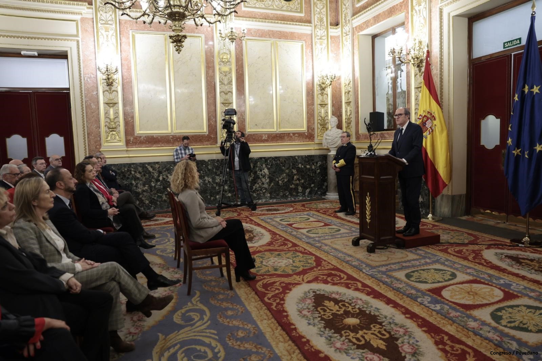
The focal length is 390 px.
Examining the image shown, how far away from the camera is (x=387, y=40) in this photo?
8070 millimetres

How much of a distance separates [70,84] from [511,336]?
7.78 meters

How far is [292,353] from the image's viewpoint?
92.5 inches

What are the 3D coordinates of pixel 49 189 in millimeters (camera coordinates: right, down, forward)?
(-1380, 54, 2414)

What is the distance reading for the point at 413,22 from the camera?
680 cm

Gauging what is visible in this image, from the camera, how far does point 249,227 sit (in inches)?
236

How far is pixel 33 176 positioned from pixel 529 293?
147 inches

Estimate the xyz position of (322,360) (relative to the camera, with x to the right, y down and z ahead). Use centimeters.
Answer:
(30, 105, 226)

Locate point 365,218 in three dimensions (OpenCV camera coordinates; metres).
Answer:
(1.13, 0.46, 4.65)

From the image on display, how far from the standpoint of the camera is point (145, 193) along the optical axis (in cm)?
779

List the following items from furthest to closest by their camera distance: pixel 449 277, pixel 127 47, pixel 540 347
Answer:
1. pixel 127 47
2. pixel 449 277
3. pixel 540 347

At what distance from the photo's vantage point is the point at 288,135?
8.85 m

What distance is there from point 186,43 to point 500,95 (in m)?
5.82

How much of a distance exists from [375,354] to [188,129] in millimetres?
6602

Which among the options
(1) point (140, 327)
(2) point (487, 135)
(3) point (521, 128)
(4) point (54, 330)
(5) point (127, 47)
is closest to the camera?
(4) point (54, 330)

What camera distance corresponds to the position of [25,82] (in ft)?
24.4

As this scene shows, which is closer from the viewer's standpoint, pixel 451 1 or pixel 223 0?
pixel 223 0

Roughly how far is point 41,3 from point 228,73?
3.60m

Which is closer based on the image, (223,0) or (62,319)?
(62,319)

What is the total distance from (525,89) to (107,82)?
268 inches

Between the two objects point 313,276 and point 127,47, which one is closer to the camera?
point 313,276

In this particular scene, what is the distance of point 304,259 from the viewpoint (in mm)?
4254

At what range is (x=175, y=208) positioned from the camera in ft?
12.6
